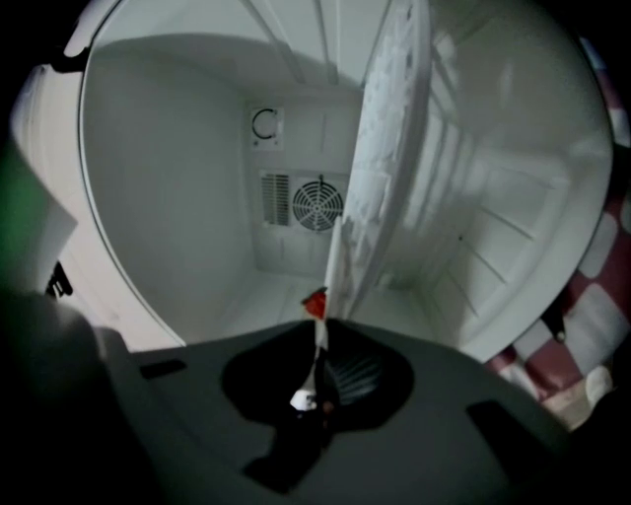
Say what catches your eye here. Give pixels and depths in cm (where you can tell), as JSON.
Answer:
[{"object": "plate", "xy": [385, 167]}, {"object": "round fan vent", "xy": [318, 202], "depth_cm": 21.8}]

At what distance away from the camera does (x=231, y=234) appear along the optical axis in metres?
0.218

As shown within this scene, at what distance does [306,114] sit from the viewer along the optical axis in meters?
0.159

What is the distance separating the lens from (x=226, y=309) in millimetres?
223

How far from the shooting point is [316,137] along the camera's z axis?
0.176m

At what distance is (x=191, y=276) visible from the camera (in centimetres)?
14.8

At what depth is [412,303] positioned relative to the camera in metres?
0.284

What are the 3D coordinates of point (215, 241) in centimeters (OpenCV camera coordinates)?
(-14.4, -1.3, 18.4)

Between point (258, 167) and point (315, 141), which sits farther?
point (258, 167)

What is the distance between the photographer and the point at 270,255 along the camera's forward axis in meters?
0.297

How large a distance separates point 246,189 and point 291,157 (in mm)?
93

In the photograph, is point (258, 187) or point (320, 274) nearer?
point (258, 187)

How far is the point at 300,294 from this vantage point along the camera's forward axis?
0.290 meters

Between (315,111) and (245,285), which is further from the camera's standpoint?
(245,285)

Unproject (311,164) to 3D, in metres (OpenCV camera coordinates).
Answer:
(-0.011, -0.125, 0.197)

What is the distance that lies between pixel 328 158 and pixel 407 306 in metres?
0.319

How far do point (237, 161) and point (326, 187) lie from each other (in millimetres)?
143

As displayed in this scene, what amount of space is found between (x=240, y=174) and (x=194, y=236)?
0.397ft
